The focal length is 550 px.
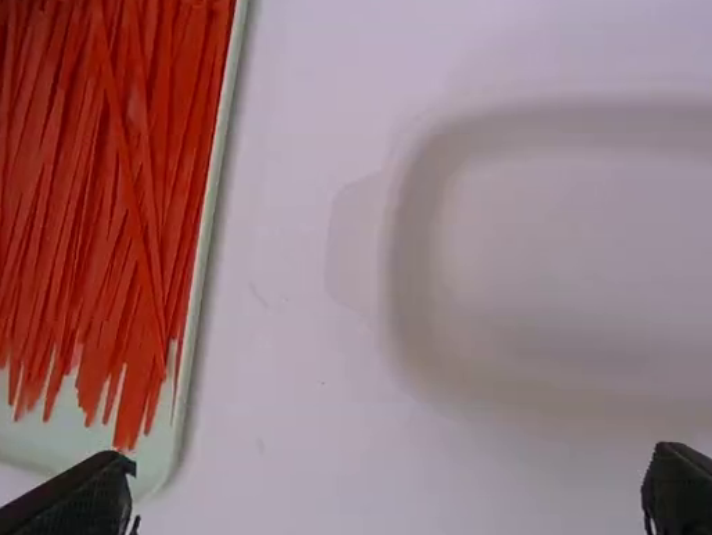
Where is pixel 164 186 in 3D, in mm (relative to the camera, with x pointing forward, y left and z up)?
(322, 111, 47)

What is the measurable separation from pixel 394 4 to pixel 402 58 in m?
0.031

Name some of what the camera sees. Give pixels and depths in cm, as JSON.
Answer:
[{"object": "dish", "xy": [606, 261], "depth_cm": 24.5}]

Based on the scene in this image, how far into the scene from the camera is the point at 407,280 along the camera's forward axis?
25.8 centimetres

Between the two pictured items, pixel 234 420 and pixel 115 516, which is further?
pixel 234 420

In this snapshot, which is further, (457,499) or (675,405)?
(457,499)

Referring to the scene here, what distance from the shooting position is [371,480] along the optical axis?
273mm

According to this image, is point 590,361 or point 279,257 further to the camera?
point 279,257

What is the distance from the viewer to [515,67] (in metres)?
0.269

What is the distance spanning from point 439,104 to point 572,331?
0.132 metres

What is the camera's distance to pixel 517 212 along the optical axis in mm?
260

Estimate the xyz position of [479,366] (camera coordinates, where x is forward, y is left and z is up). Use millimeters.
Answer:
(259, -60, -48)

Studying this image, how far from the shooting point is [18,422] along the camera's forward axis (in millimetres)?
351

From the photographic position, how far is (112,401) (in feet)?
1.077

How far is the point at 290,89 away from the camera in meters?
0.310

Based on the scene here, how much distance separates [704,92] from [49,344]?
1.271 ft

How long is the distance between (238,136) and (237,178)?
0.024m

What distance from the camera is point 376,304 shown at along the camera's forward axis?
0.239 metres
